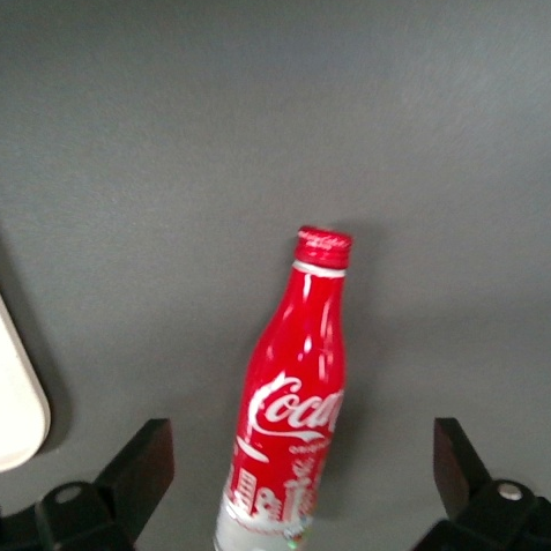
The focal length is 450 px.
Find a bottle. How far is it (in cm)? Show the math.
Pixel: (293, 384)
Opposite edges: (245, 384), (340, 403)
Span in the image = √((340 − 245)² + (403 − 384)²) = 97 px
True span ≈ 4.9 cm
Depth = focal length × true span / span in the image = 450 × 4.9 / 97 = 22.7 cm
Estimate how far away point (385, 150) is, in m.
0.243
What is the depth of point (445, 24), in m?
0.232
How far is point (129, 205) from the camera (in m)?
0.249
